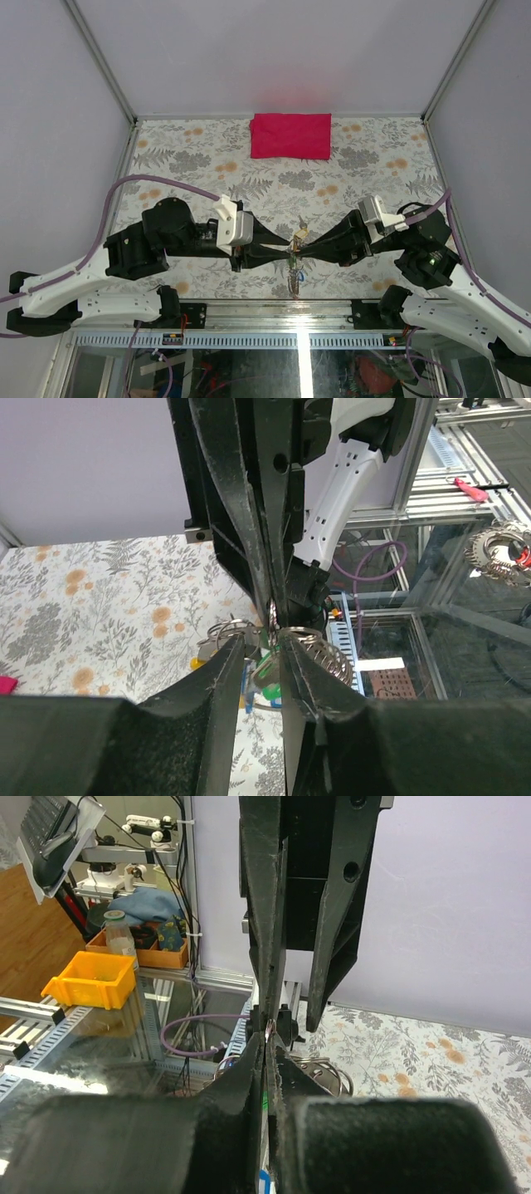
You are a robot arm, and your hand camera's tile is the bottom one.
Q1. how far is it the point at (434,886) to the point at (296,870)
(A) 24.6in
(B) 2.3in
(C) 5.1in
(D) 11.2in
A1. A

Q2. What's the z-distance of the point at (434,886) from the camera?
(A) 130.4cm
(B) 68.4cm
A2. B

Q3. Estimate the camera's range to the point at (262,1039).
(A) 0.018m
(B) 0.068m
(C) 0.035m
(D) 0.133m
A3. D

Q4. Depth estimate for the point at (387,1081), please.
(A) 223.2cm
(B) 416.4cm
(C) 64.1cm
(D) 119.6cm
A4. C

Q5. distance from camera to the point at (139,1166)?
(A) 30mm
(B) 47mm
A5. A

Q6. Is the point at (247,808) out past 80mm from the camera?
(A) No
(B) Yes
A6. B

